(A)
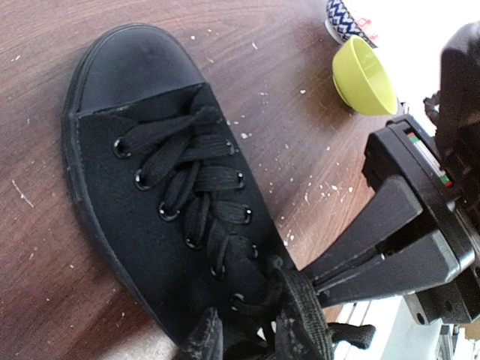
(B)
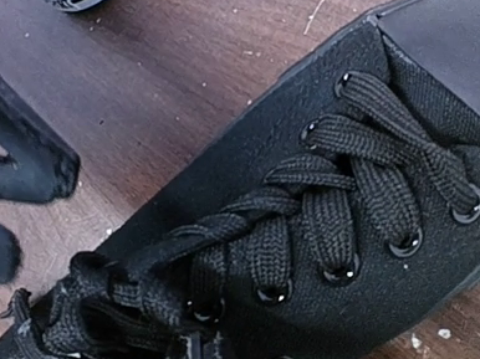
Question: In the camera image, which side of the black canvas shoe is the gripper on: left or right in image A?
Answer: right

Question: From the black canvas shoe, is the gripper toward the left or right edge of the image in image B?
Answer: left

